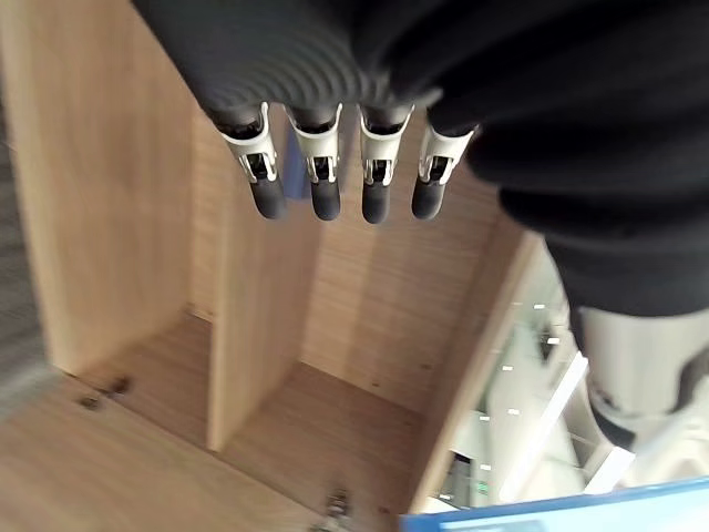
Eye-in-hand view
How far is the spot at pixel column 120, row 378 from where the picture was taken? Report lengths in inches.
The camera is 25.4 inches from the spot at pixel column 120, row 378.
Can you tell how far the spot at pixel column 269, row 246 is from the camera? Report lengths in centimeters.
Roughly 51.4 centimeters.
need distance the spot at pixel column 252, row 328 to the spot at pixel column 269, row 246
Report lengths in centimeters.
13.7 centimeters or so.
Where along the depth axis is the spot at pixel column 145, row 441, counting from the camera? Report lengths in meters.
About 0.559 meters.
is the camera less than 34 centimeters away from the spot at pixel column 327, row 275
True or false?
false
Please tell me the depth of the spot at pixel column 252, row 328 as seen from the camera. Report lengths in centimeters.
Roughly 54.2 centimeters.
